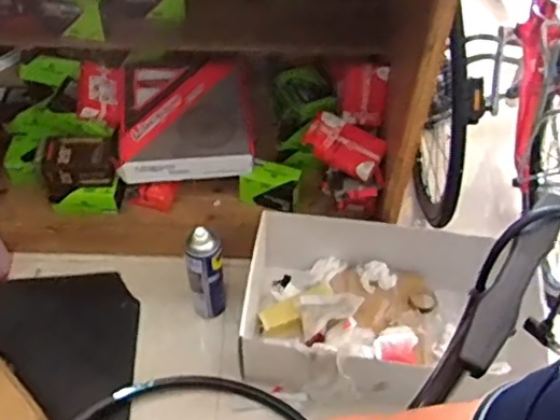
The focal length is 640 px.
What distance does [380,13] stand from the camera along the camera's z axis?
1090 millimetres

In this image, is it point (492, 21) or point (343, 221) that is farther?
point (492, 21)

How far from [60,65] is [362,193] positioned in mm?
674

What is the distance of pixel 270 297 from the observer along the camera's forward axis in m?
1.342

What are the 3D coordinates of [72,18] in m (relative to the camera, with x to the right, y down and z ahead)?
(-0.376, -0.346, 1.161)

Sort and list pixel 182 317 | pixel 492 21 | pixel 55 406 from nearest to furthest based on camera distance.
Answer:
1. pixel 55 406
2. pixel 182 317
3. pixel 492 21

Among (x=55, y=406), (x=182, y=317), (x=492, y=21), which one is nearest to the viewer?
(x=55, y=406)

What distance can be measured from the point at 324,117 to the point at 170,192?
0.337 meters

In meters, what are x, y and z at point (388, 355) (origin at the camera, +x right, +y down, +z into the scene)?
(0.195, 0.263, 1.154)

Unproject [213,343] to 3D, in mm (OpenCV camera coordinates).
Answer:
(-127, 255, 1229)

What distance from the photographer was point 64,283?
4.267ft

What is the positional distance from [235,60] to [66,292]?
578 millimetres

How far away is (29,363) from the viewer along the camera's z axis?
3.842 ft

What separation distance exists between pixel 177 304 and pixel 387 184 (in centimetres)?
47.3

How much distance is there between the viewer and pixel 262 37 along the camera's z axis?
127.5 centimetres

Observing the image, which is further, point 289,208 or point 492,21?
point 492,21

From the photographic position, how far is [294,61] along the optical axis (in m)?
1.339

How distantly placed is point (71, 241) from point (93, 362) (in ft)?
0.863

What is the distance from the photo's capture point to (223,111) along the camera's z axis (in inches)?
51.39

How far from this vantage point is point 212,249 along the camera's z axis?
110.8 cm

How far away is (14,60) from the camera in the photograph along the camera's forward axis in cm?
132.3

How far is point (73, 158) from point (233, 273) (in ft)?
1.268
